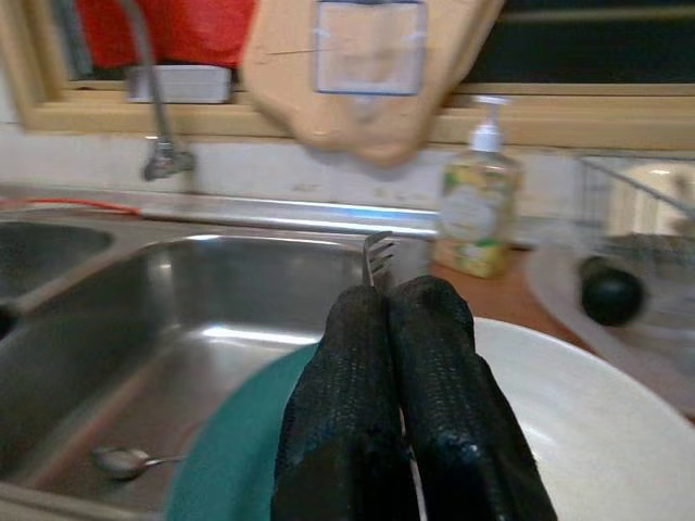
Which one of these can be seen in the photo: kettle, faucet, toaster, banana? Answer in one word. Faucet
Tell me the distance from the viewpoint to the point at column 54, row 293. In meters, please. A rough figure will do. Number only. 0.44
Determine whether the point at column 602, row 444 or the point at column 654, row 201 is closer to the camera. point at column 602, row 444
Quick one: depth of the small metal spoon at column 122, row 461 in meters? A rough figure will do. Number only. 0.42
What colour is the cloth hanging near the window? Bright red
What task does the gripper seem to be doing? Handling a fork by the sink
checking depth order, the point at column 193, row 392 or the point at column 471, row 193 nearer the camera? point at column 471, row 193
